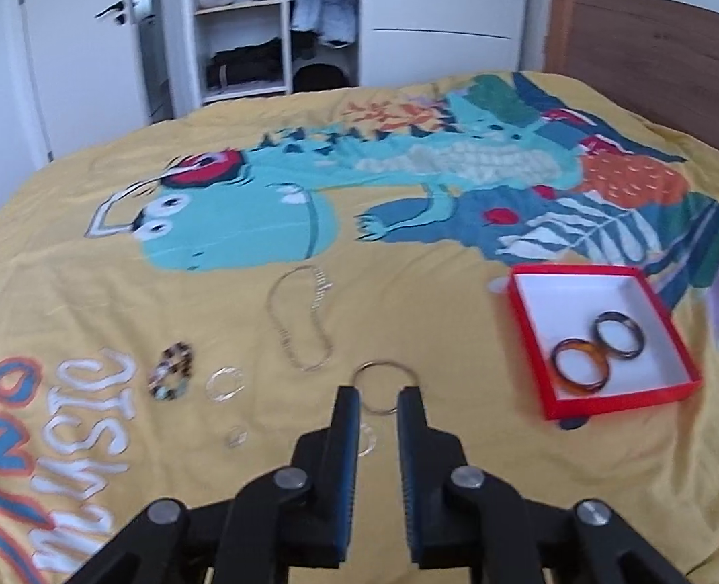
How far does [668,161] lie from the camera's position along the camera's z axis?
2.141ft

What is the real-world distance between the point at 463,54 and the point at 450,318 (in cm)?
149.4

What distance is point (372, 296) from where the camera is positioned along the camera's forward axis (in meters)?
0.512

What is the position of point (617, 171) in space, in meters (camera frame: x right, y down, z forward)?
(0.532, -0.251, 0.711)

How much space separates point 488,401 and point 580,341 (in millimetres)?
148

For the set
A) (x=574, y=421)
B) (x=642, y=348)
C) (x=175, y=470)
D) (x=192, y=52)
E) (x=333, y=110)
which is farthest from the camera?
(x=192, y=52)

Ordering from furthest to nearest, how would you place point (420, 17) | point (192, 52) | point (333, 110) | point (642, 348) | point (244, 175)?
point (420, 17)
point (192, 52)
point (333, 110)
point (244, 175)
point (642, 348)

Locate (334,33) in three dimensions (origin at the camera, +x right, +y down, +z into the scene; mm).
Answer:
(-106, -998, 1376)

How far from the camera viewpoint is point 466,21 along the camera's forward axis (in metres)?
1.413

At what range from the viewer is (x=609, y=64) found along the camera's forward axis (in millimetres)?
1062

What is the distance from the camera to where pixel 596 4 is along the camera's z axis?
1004 mm

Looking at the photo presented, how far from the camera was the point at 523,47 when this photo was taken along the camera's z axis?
1537 mm

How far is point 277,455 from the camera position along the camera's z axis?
0.354 metres

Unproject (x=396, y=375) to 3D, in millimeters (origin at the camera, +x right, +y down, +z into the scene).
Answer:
(39, 87, 427)

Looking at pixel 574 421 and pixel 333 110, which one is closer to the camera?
pixel 574 421

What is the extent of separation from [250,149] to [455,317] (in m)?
0.626

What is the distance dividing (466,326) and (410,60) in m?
1.412

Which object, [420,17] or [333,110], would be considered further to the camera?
[420,17]

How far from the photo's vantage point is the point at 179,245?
601 millimetres

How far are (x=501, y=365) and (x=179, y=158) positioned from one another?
2.734ft

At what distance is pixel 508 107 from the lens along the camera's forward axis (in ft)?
3.379

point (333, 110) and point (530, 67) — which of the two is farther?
point (530, 67)

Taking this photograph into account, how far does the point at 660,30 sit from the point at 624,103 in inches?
11.99
